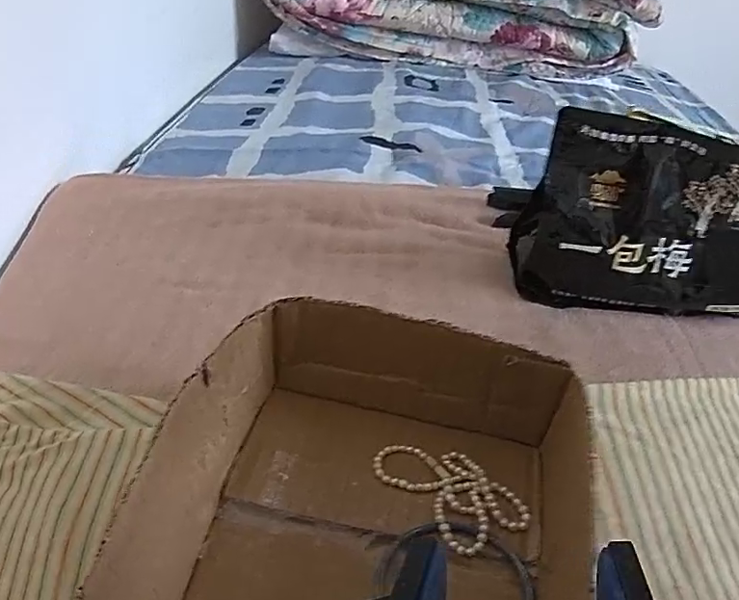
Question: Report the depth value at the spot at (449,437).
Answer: 30.6 centimeters

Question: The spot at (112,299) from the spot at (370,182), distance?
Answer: 28.6 centimeters

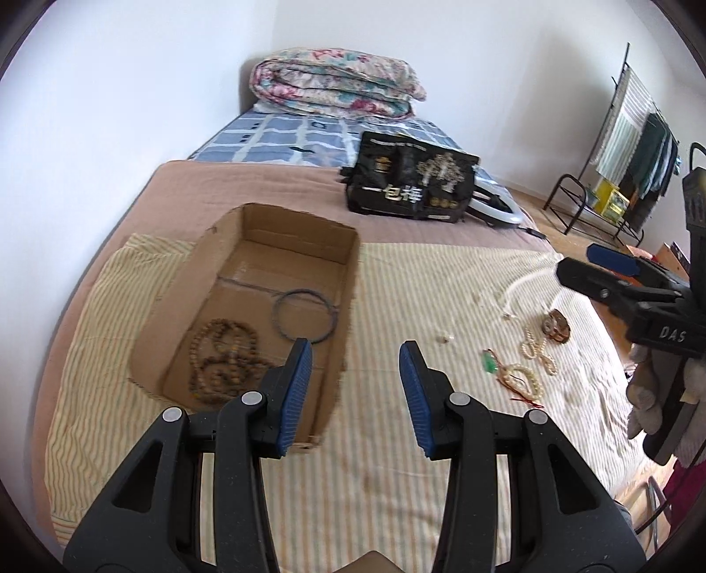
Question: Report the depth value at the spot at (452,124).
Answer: 149.2 centimeters

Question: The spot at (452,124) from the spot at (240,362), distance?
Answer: 182.1 centimeters

